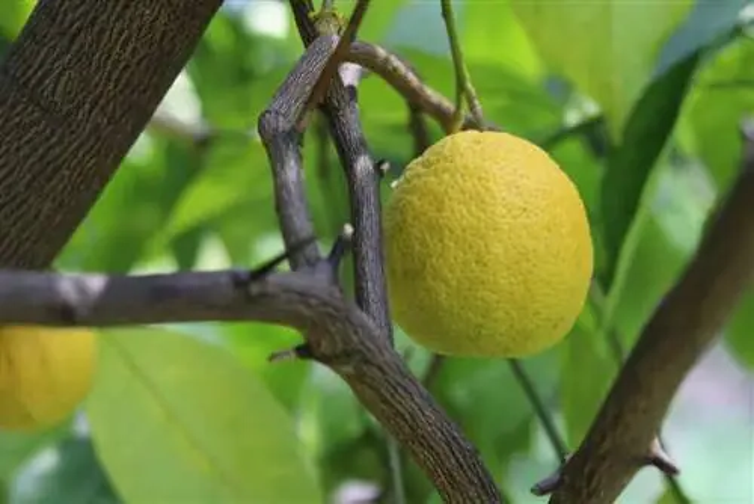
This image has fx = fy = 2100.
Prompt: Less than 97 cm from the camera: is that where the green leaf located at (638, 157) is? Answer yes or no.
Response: Yes.

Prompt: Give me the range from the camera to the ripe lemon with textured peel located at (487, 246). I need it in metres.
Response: That's 0.657 m.

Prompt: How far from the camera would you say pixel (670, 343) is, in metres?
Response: Depth: 0.520 m.

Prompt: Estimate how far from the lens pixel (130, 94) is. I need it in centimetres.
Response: 70.9 cm from the camera.

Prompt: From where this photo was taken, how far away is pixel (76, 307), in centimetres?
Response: 52.0 cm from the camera.

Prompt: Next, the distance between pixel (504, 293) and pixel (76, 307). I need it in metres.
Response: The distance is about 0.177 m.

